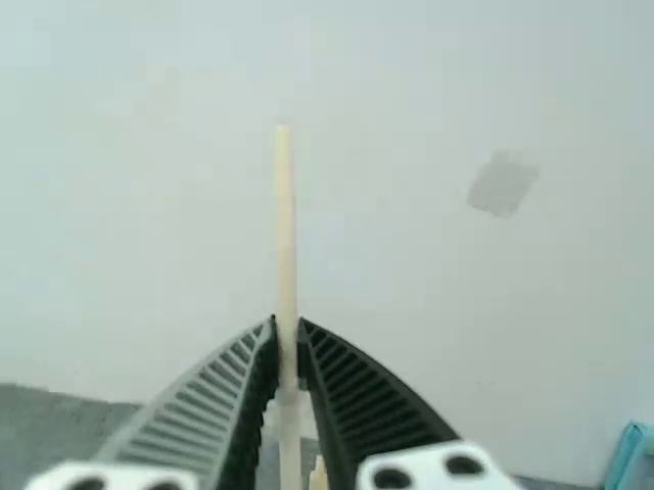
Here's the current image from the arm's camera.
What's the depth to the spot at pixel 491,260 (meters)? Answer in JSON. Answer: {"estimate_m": 0.480}
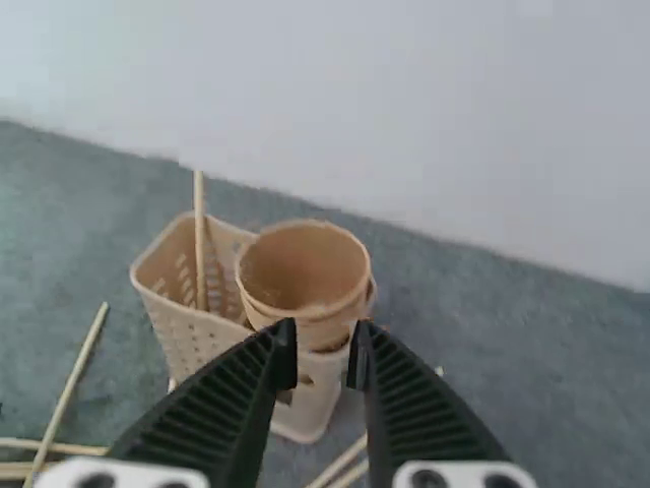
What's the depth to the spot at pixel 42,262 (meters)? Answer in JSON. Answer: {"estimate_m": 0.485}
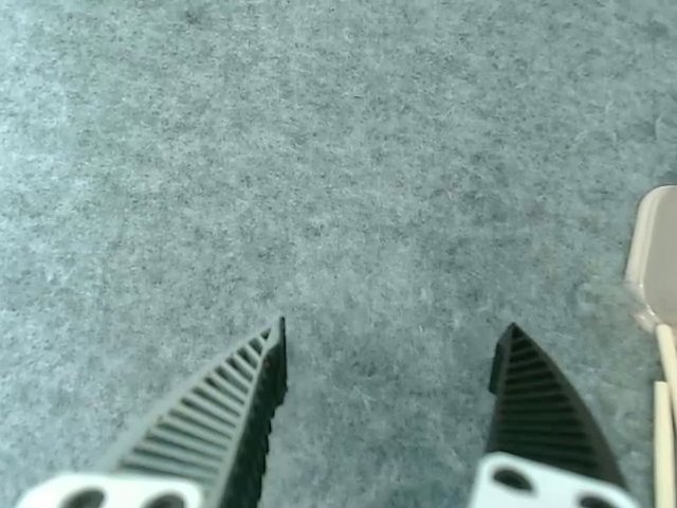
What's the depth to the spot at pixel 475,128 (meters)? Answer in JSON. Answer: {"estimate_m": 0.229}
